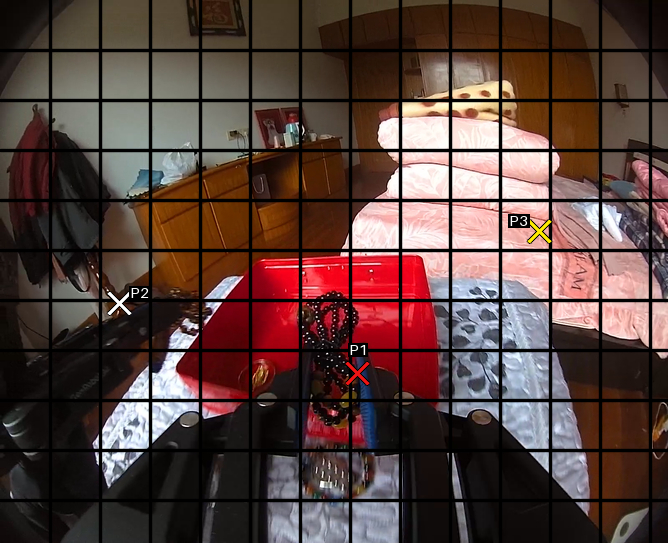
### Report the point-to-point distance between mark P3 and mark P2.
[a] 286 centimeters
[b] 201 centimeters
[b]

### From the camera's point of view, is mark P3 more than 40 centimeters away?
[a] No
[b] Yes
[b]

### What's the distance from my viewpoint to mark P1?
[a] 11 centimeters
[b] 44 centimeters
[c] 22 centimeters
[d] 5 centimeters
[a]

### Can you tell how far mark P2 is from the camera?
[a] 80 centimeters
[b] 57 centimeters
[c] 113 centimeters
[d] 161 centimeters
[c]

